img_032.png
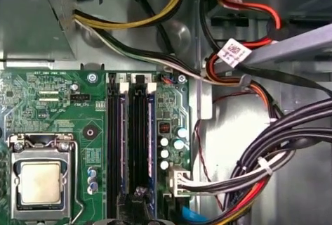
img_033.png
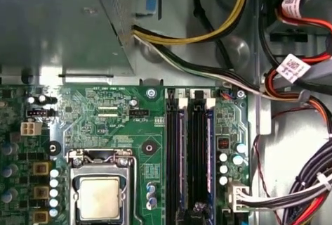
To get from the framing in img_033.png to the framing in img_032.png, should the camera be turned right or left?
Right.
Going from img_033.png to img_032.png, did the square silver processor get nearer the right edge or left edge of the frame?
Left edge.
